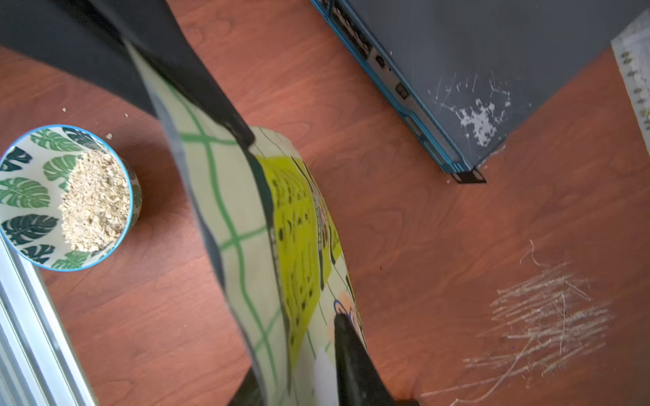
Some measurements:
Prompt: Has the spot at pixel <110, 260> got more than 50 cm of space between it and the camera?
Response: nope

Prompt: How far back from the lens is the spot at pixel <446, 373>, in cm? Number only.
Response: 27.3

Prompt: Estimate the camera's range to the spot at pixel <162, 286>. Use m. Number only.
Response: 0.262

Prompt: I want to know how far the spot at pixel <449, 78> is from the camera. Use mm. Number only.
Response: 220

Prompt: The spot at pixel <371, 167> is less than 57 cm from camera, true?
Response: yep

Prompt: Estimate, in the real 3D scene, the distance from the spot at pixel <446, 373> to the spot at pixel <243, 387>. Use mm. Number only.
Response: 314

